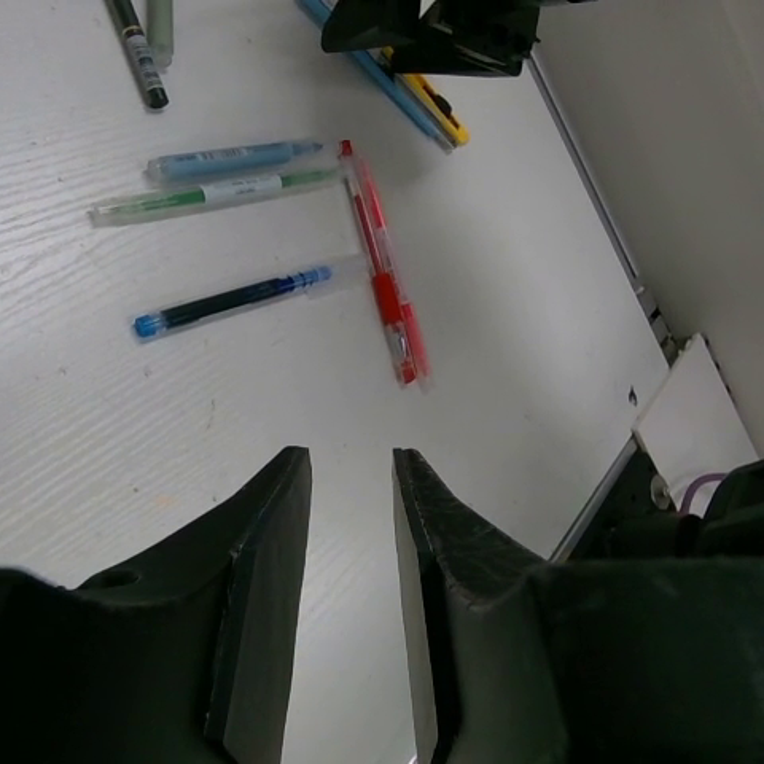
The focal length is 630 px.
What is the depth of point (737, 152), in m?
0.538
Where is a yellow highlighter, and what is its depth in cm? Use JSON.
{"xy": [438, 107], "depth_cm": 43.3}
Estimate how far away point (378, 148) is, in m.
0.396
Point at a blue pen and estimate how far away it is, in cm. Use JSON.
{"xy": [180, 167], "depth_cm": 29.6}
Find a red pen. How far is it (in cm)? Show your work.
Position in the image: (395, 309)
Edge pixels: (350, 142), (416, 381)
Size in the image = √((416 − 350)² + (381 − 142)²) = 248 px
True size ≈ 15.3 cm
Depth = focal length × true size / size in the image = 630 × 15.3 / 248 = 38.9 cm
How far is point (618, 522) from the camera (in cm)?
46.5
